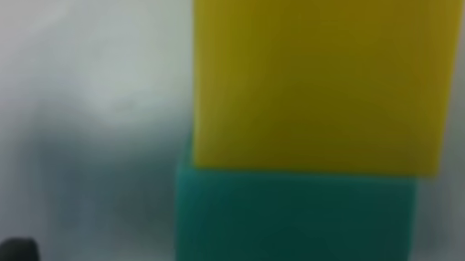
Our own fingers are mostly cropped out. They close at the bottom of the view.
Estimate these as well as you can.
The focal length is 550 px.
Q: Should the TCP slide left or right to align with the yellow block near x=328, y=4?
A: right
